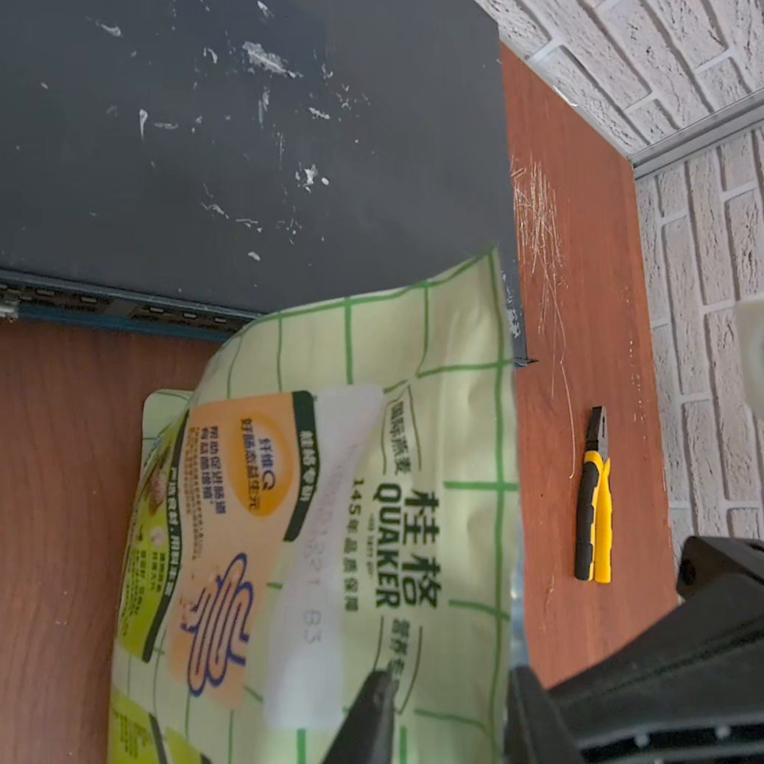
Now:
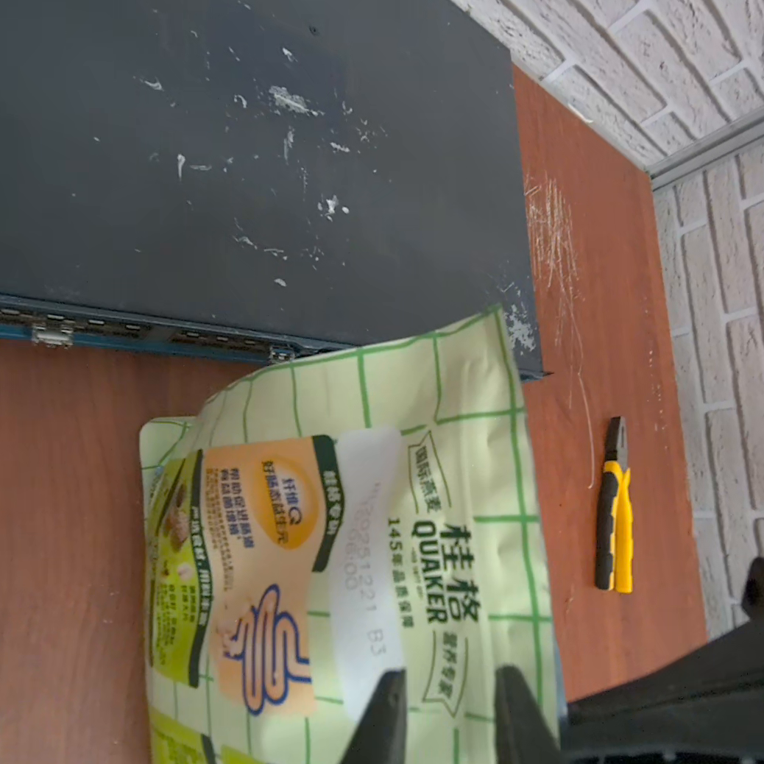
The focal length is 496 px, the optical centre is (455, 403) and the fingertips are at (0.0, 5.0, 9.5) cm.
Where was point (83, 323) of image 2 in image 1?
[30, 293]
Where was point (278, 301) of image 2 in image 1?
[251, 276]
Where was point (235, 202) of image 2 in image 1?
[205, 166]
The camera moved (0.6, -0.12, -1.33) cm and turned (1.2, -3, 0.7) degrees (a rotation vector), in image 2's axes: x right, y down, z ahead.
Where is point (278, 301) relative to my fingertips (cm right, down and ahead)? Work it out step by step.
Same point in image 1: (251, 276)
Lens distortion: small
Corrected for the turn = (251, 276) rotated by (-1.2, 3, -0.7) degrees = (280, 292)
Parallax in y = 292 - 301 = -9 px, too small to triangulate
Depth by eye: about 26.1 cm
Right of the camera: about -9.3 cm
Down from the camera: about -5.0 cm
Offset = (right, down, depth) - fingertips = (-9.3, -5.0, 26.1) - (0.0, 5.0, 9.5) = (-9.3, -10.0, 16.6) cm
If I closed now, would that point be between the fingertips? no
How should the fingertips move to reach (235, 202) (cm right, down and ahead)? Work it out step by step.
Same point in image 1: (205, 166)
Lens distortion: small, but non-square pixels can throw off triangulation
Depth by eye: about 25.2 cm
Right of the camera: about -11.2 cm
Down from the camera: about -9.6 cm
Offset = (right, down, depth) - fingertips = (-11.2, -9.6, 25.2) - (0.0, 5.0, 9.5) = (-11.2, -14.6, 15.7) cm
If I closed now, would that point be between the fingertips? no
